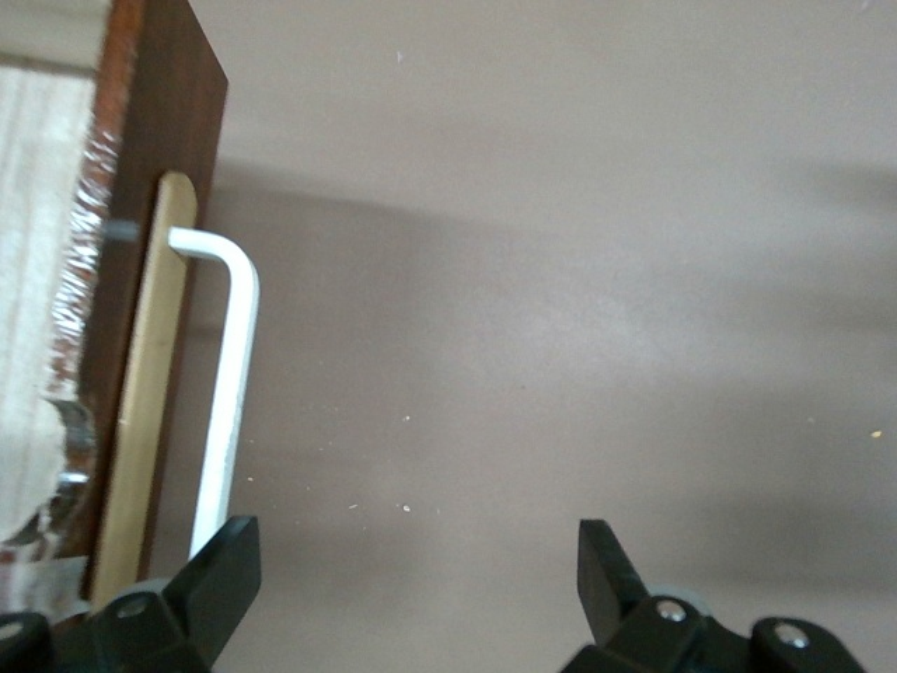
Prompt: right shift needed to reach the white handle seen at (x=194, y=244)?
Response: No.

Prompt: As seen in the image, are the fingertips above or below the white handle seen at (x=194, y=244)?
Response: Below.

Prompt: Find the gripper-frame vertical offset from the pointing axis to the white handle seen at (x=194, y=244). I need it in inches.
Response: up by 3.7

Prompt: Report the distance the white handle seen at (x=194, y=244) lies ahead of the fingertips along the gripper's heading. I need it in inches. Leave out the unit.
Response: 1.3

